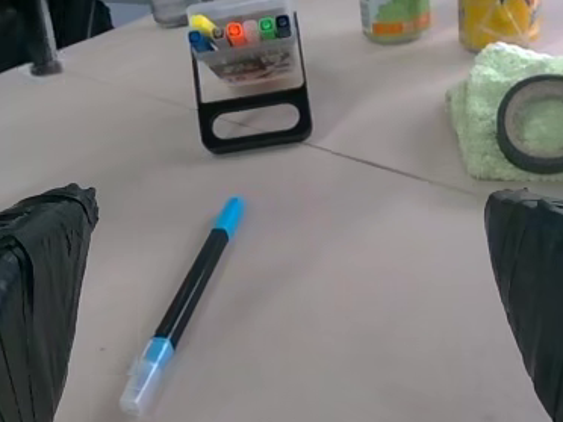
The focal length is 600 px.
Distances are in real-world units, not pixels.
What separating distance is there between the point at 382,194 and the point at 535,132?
87 mm

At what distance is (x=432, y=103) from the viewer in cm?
43.0

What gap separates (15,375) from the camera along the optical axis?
0.07 metres

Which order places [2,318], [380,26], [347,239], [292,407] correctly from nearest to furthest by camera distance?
[2,318], [292,407], [347,239], [380,26]

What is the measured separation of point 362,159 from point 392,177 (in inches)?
1.15

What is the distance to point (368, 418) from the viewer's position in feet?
0.75

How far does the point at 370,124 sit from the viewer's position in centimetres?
41.9

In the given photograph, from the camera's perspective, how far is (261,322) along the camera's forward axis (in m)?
0.28

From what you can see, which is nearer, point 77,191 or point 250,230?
point 77,191

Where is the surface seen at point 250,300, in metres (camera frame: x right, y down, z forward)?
(-0.015, 0.042, 0.291)

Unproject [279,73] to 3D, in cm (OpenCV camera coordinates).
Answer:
(-0.2, -9.6, 41.4)

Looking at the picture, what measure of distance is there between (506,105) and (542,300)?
10.53 inches

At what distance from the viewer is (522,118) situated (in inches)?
13.19

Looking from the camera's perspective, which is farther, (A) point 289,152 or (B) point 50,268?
(A) point 289,152

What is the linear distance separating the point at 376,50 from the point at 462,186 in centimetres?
22.9

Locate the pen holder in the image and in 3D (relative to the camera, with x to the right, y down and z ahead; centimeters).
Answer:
[248,71], at (-2.2, -9.6, 40.9)

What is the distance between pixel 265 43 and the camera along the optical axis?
1.291 ft

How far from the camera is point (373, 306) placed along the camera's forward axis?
27.6 cm
